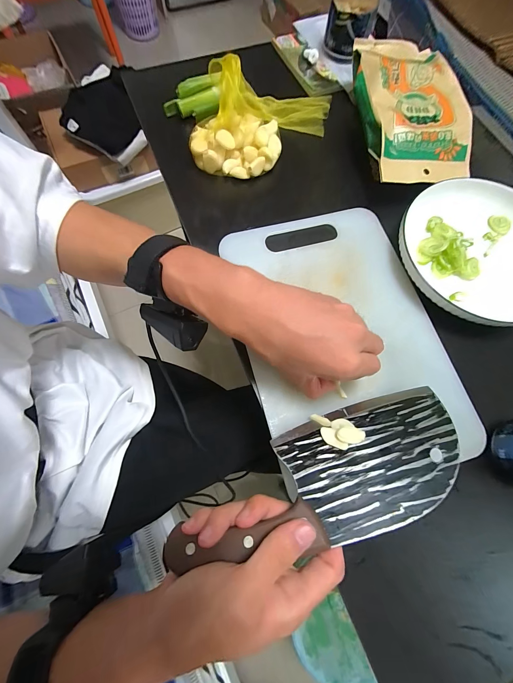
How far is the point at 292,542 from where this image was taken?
0.169 metres

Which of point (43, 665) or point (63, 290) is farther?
point (63, 290)

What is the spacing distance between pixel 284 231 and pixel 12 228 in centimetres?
26.3

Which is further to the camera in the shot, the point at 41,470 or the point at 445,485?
the point at 41,470

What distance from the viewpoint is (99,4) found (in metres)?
1.319

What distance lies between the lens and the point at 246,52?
43.8 centimetres

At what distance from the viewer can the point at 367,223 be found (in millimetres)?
329

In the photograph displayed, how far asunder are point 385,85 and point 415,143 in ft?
0.268

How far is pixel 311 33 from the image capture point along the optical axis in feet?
1.429

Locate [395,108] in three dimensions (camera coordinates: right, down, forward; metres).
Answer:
(0.169, -0.284, 0.325)

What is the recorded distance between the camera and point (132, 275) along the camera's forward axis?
21.2 cm

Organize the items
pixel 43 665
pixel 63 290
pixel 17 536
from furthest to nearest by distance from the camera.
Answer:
pixel 63 290 → pixel 17 536 → pixel 43 665

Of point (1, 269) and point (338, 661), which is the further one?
point (338, 661)

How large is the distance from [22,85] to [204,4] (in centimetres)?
146.9

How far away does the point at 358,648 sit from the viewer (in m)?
0.660

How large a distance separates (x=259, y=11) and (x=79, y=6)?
1036 millimetres

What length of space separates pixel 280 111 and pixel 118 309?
925 mm

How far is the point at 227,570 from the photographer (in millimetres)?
159

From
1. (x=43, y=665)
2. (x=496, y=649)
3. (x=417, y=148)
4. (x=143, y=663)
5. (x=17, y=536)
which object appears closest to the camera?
(x=143, y=663)

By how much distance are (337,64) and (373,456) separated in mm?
567

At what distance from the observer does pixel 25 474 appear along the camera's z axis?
29.5cm

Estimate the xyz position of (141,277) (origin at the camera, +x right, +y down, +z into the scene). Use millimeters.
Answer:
(-91, -51, 212)

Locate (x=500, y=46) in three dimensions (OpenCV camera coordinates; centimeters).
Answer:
(81.0, -98.1, 88.9)
